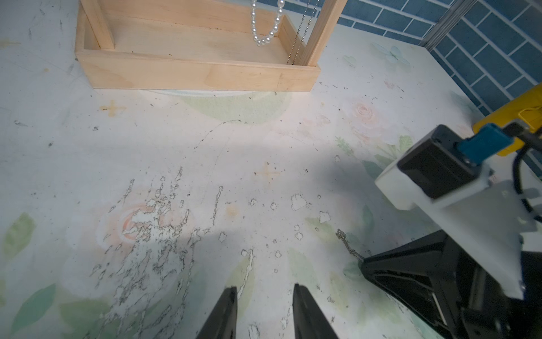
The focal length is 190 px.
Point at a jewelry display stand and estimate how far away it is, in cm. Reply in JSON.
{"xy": [147, 44], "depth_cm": 26.2}
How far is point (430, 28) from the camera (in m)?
0.60
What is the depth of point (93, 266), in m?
0.14
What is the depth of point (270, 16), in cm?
33.7
